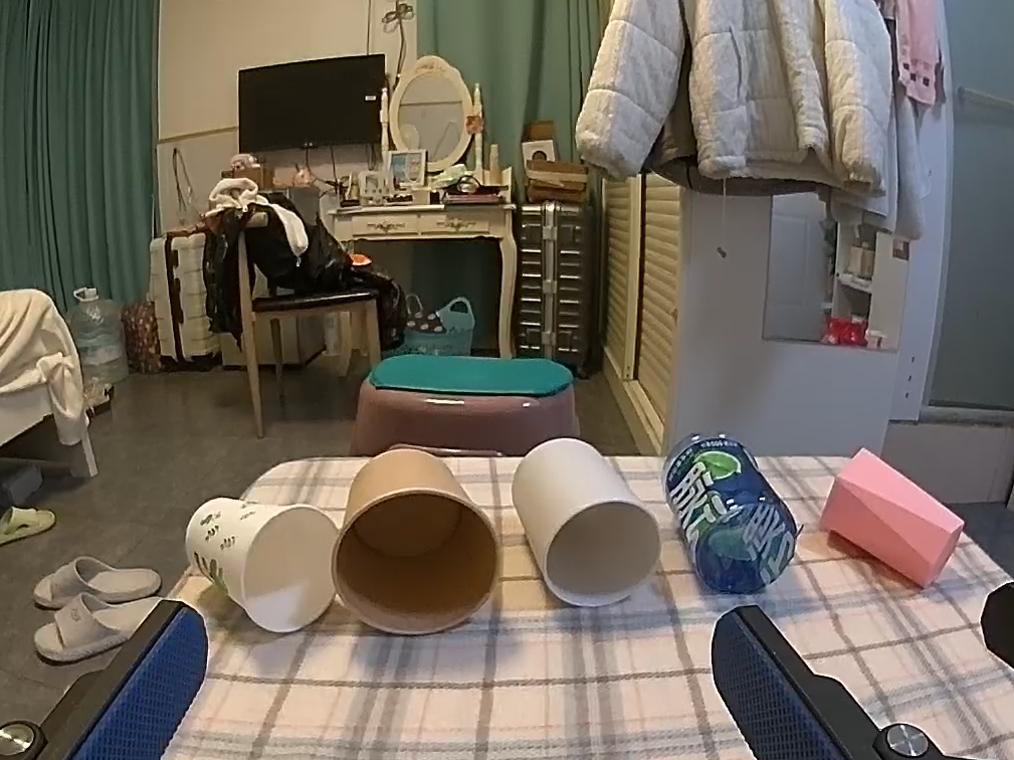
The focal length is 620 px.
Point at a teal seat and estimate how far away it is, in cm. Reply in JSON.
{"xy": [522, 377], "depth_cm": 93.7}
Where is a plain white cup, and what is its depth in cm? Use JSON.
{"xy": [589, 532], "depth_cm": 34.0}
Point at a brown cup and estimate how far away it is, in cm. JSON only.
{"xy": [416, 550], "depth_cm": 40.1}
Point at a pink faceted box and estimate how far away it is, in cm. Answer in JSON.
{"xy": [890, 518], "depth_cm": 33.6}
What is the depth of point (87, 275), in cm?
311.8
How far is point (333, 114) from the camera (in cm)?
259.4
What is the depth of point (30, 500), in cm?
153.8
